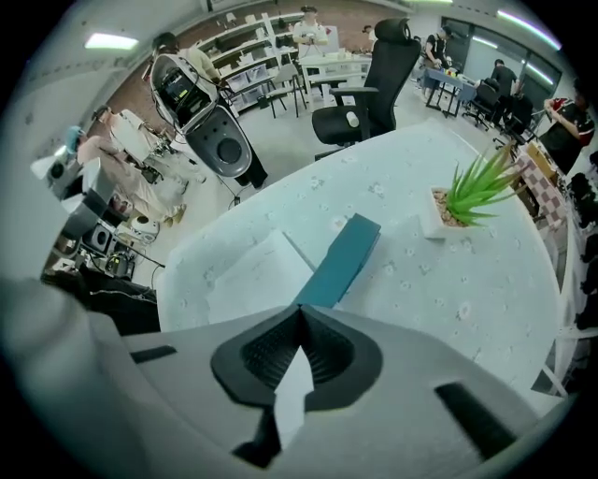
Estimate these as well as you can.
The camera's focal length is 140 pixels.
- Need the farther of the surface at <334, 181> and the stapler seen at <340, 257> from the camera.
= surface at <334, 181>
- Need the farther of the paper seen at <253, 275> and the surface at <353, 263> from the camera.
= paper seen at <253, 275>
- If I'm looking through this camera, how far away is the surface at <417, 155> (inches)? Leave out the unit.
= 7.5
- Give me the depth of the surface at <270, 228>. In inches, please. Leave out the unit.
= 7.9
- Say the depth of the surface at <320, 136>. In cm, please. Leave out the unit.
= 81.0
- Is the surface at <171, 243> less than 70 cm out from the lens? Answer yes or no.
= No.
